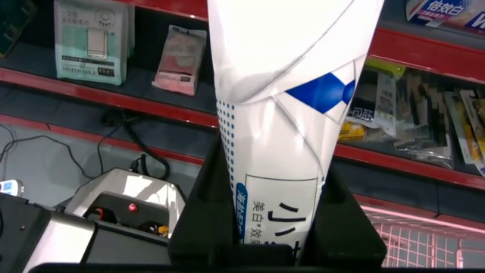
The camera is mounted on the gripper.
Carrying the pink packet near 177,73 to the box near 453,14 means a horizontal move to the right in the frame.
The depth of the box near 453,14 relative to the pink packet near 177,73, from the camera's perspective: closer.
